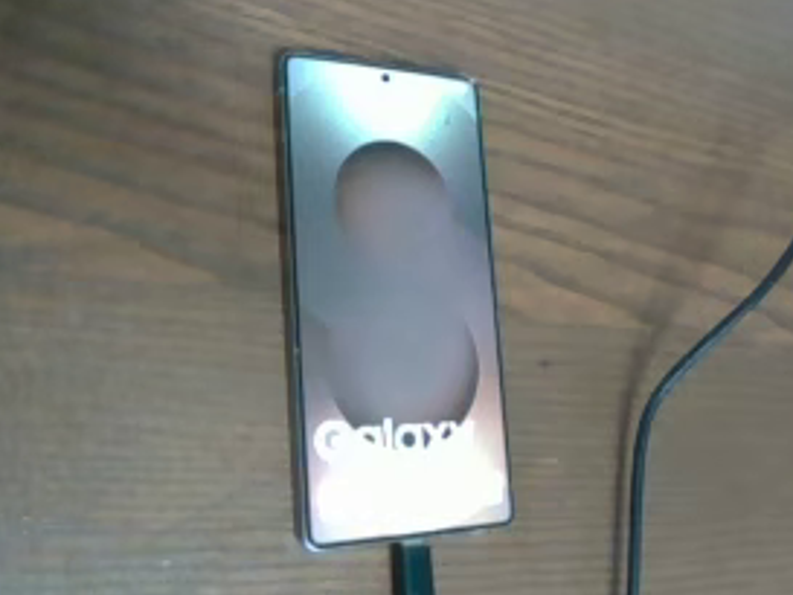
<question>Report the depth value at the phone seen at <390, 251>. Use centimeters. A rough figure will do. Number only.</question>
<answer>33</answer>
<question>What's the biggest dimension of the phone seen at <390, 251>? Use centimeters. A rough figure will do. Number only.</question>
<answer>16</answer>
